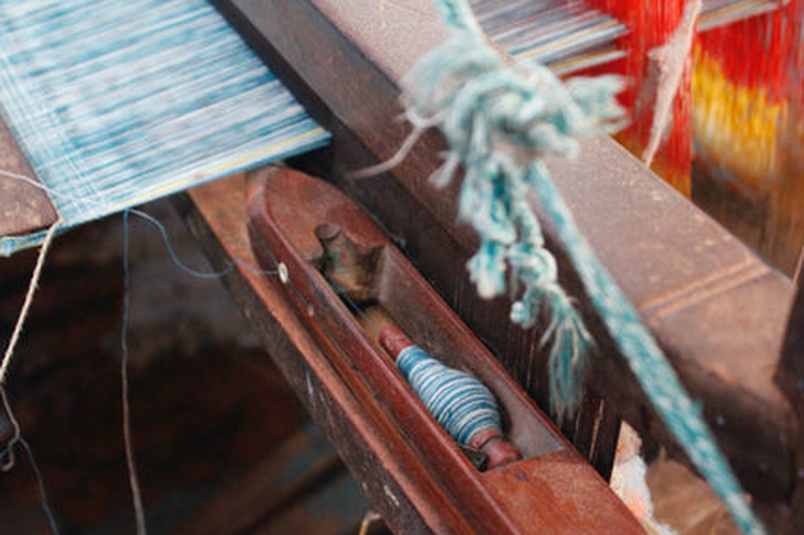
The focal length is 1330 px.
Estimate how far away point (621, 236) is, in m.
0.588
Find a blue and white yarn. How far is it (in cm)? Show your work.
Pixel: (449, 395)
Edge pixels: (401, 352), (499, 430)
Size in the image = √((499 - 401)² + (430 - 352)²) = 125 px
True size ≈ 6.3 cm
Depth = focal length · true size / size in the image = 1330 · 6.3 / 125 = 67.0 cm
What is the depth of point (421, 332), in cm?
73.6
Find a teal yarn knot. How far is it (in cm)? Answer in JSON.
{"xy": [502, 163], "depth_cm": 48.4}
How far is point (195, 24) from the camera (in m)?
0.940
